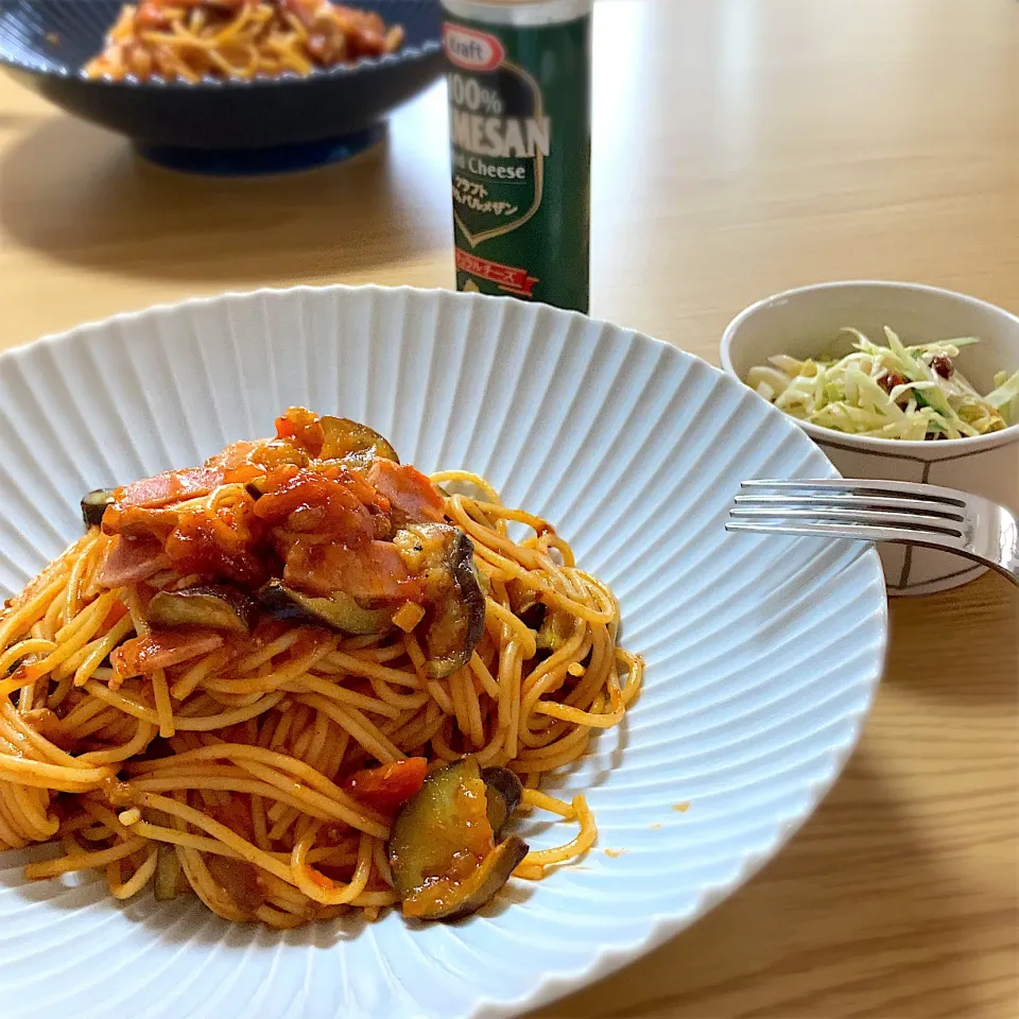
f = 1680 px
Give me a length estimate for the diced tomato at 316,503. (in m) Number only.
Answer:
0.029
Quick check: the sliced eggplant at 454,842 wider than 0.015 m?
Answer:
yes
What depth does the camera see the ham slice at 161,651 at? (in m) Number only.
Answer:
0.429
